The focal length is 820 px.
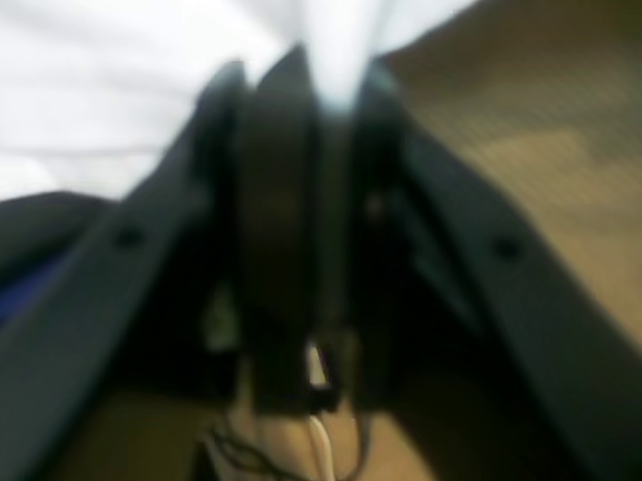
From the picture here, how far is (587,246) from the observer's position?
857 millimetres

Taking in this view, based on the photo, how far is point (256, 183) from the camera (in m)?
0.091

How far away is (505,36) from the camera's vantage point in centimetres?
81.1

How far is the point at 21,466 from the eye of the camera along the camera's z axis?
59mm

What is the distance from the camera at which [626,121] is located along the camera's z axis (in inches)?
31.91

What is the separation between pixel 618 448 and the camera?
0.060 m

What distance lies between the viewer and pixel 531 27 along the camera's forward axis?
0.804m

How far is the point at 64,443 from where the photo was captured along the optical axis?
0.062 meters

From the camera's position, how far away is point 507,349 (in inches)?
2.74
